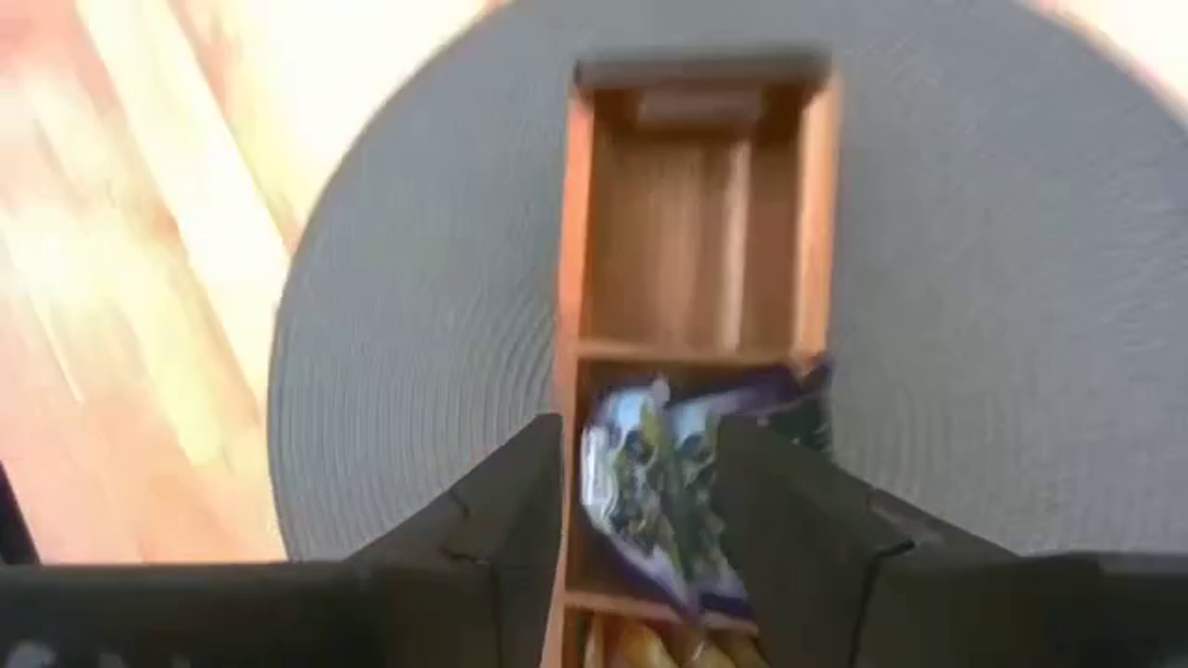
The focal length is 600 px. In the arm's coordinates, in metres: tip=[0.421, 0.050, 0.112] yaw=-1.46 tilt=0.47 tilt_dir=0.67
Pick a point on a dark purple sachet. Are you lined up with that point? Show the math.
Dark purple sachet: pixel (678, 487)
Where the gripper would land: (683, 411)
Error right in the image ≈ 0.000 m
Error up in the image ≈ -0.019 m
Image right, in the arm's axes = (cos(yaw), sin(yaw)) = (cos(-1.46), sin(-1.46)) = (0.111, -0.994)
Image up, in the arm's axes = (-sin(yaw), cos(yaw)) = (0.994, 0.111)
Move = error right · image right + error up · image up = 0.000 · (0.111, -0.994) + (-0.019) · (0.994, 0.111) = (-0.019, -0.002) m
New position = tip + move = (0.421, 0.050) + (-0.019, -0.002) = (0.402, 0.048) m
Distance to move = √((-0.019)² + (-0.002)²) = 0.019 m
Lined up (within 0.02 m)? 0.019 < 0.02, so yes
